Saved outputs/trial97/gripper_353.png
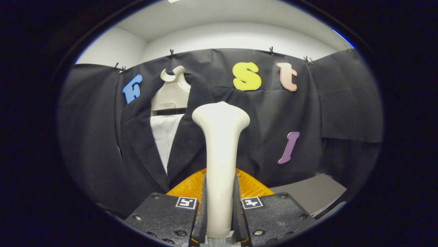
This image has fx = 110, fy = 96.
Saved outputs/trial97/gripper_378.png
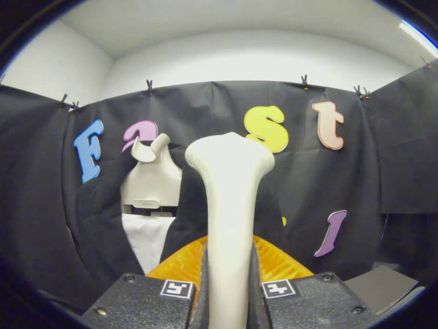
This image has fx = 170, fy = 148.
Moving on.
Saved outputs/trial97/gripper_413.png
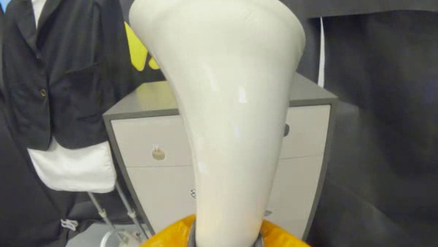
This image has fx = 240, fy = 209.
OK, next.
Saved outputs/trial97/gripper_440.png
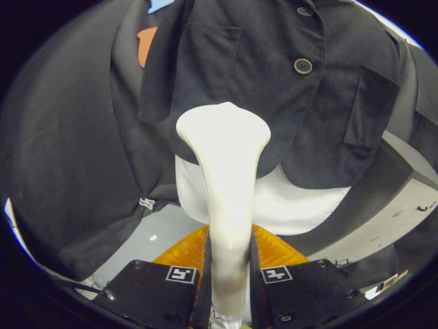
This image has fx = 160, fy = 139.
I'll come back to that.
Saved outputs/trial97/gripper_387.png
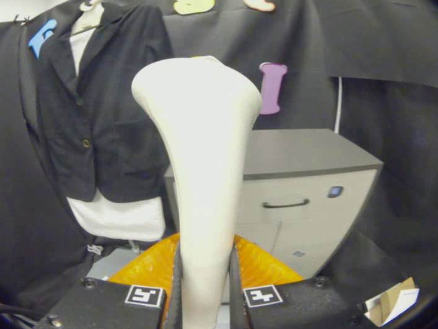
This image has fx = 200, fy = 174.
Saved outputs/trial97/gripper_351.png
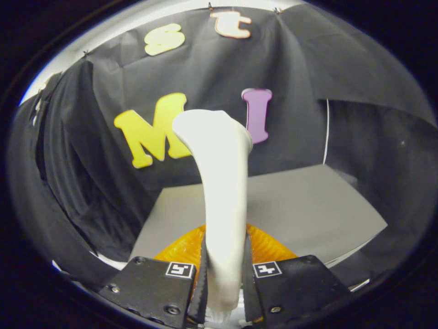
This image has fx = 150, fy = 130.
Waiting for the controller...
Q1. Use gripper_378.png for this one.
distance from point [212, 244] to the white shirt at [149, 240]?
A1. 171 millimetres

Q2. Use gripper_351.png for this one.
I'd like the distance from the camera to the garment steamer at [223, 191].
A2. 121 millimetres

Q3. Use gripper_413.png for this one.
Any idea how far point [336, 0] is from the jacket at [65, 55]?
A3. 889 millimetres

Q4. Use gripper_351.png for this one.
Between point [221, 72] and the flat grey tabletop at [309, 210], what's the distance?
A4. 639 millimetres

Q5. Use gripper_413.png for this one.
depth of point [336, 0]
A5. 647 millimetres

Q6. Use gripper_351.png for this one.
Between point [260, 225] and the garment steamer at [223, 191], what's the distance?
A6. 175 millimetres

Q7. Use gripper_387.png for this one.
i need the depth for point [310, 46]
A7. 756 millimetres

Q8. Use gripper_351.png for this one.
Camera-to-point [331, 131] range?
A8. 553 millimetres

